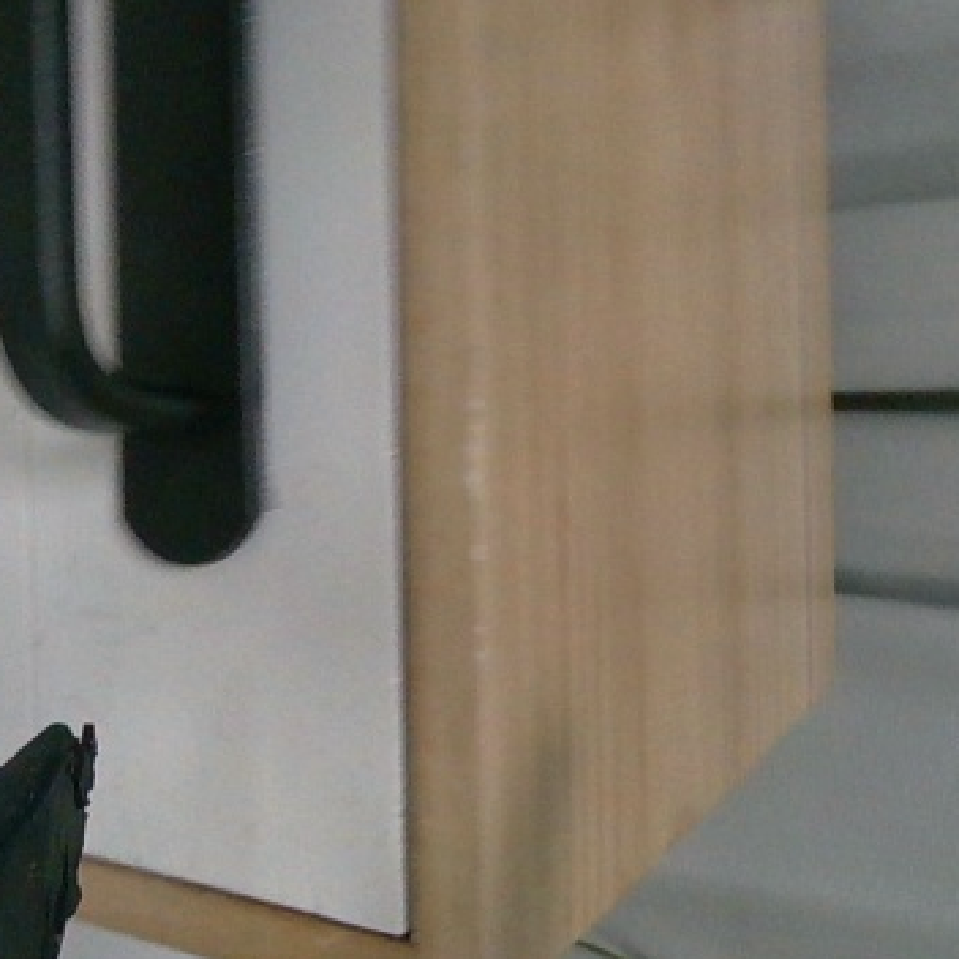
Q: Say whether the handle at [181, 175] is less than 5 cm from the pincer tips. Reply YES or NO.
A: NO
